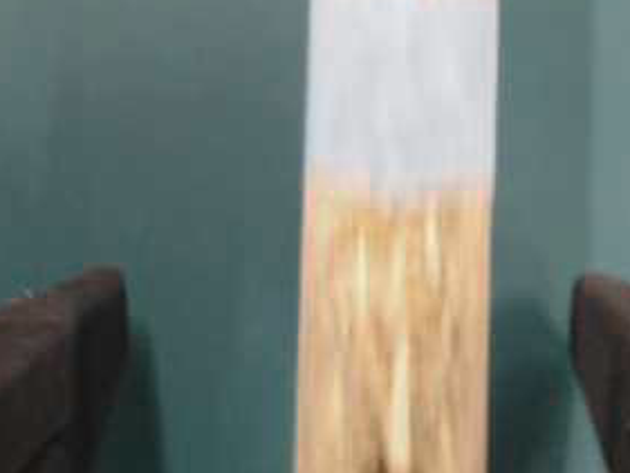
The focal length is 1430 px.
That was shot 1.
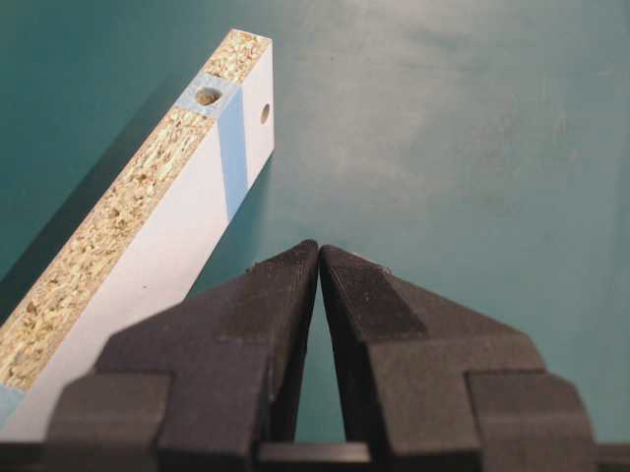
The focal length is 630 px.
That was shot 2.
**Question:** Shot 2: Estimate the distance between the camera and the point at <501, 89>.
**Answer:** ~24cm.

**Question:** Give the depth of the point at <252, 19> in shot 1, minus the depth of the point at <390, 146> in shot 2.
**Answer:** -4cm.

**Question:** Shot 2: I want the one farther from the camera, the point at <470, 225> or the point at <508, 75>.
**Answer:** The point at <508, 75>.

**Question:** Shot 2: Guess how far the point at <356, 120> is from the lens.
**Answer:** ~23cm.

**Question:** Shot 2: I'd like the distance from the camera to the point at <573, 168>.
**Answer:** ~22cm.

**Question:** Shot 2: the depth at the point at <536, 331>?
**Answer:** ~18cm.

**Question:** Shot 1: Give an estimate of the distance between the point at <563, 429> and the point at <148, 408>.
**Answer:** ~5cm.

